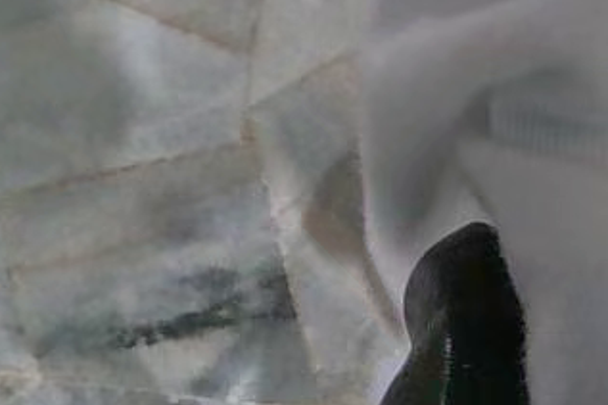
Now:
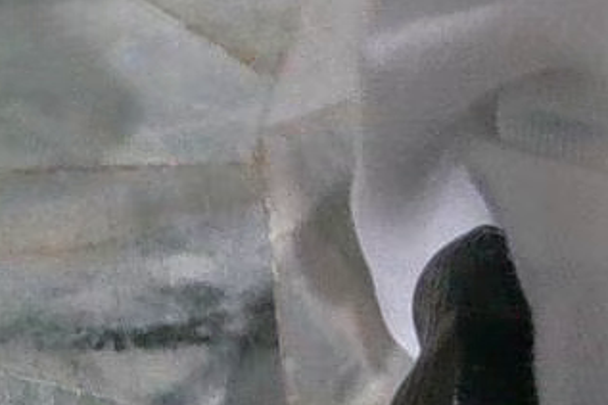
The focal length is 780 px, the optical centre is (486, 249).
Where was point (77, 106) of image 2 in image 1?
[73, 118]
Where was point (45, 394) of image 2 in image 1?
[91, 395]
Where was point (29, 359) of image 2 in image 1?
[72, 366]
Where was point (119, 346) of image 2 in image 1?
[150, 340]
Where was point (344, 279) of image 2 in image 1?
[348, 240]
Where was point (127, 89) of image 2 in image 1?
[116, 93]
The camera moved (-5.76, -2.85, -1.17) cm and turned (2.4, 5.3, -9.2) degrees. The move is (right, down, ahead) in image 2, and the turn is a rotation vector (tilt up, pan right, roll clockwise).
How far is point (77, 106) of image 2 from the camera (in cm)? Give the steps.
Match in image 1: (73, 118)
Lens distortion: small
With the camera's turn undone = (73, 118) rotated by (-2.4, -5.3, 9.2) degrees = (5, 72)
Shift in x = 5 - 77 = -72 px
Pixels from centre = 5 - 486 = -481 px
Depth = (focal length × move right - pixels from centre × move ahead) / shift = (780 × (-5.76) - (-481) × (-1.17)) / (-72) = (-4492.8 - 562.77) / (-72) = -5055.57 / (-72) = 70.2 cm
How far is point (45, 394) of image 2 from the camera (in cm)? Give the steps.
Match in image 1: (91, 395)
Lens distortion: small
With the camera's turn undone = (91, 395) rotated by (-2.4, -5.3, 9.2) degrees = (-30, 363)
Shift in x = -30 - 45 = -75 px
Pixels from centre = -30 - 486 = -516 px
Depth = (focal length × move right - pixels from centre × move ahead) / shift = (780 × (-5.76) - (-516) × (-1.17)) / (-75) = (-4492.8 - 603.72) / (-75) = -5096.52 / (-75) = 68.0 cm
